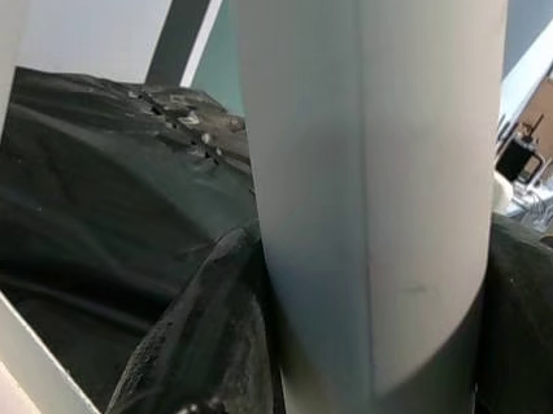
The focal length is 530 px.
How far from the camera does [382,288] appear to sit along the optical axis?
6.6 centimetres

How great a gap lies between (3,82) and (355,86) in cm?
22.6

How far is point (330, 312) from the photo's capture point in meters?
0.07

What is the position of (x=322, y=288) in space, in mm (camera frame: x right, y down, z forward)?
(6, 11, 69)

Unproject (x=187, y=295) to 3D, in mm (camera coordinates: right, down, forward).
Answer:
(-12, 12, 71)

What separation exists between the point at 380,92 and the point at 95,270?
0.34m

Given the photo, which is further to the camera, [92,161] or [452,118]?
[92,161]

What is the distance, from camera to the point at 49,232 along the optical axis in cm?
37.2

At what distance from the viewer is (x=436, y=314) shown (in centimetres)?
6.8

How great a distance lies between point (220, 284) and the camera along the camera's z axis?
0.234 feet

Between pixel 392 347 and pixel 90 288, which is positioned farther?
pixel 90 288

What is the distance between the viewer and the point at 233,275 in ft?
0.24

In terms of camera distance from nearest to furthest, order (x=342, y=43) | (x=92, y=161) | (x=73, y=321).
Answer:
(x=342, y=43), (x=73, y=321), (x=92, y=161)

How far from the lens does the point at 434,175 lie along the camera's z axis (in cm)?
6.2

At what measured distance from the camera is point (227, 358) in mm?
62

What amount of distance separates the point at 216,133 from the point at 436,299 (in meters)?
0.69

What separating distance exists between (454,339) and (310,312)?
0.02 m
